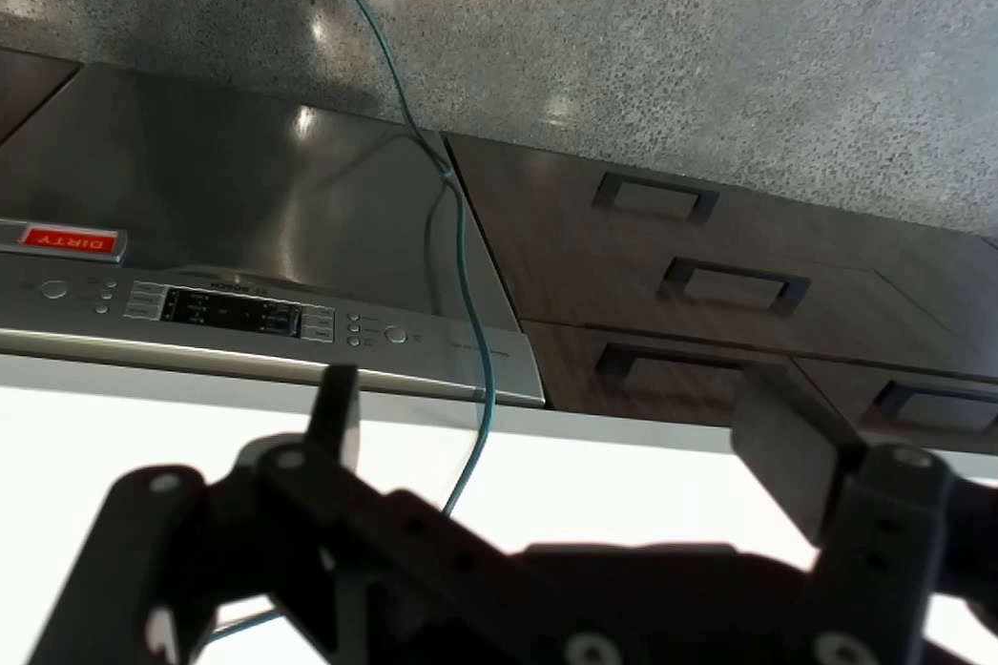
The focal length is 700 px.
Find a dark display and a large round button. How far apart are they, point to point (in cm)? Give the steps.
Dark display: at (198, 308), depth ≈ 61.9 cm
Large round button: at (53, 289), depth ≈ 59.5 cm
Offset across the image ≈ 11.7 cm
Depth offset = 61.9 - 59.5 = 2.4 cm
Distance = √(offset across the image² + depth offset²) = √(11.7² + 2.4²) = 11.9 cm
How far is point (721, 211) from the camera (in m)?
1.282
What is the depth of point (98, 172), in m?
0.823
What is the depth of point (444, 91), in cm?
128.0
